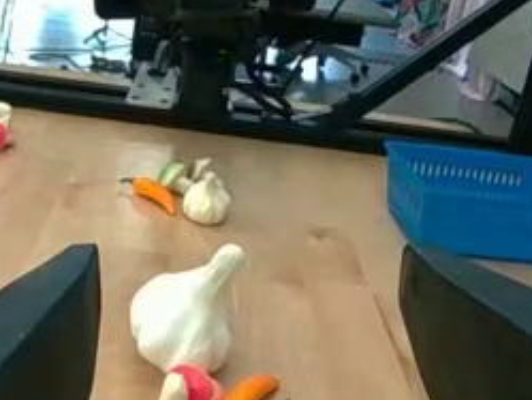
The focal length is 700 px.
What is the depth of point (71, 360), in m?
0.089
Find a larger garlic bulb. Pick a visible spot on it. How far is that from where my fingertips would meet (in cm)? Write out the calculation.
Where the fingertips would meet: at (253, 289), depth ≈ 11.0 cm
Larger garlic bulb: at (180, 302), depth ≈ 35.7 cm
Forward = object depth − fingertip depth = 35.7 − 11.0 = 24.7 cm
Right of the fingertips ≈ -1.5 cm
Down from the fingertips ≈ 5.0 cm
Total distance = √(forward² + right² + down²) = √(24.7² + (-1.5)² + 5.0²) = 25.2 cm
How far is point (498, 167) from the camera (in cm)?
62.7
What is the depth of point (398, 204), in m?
0.582
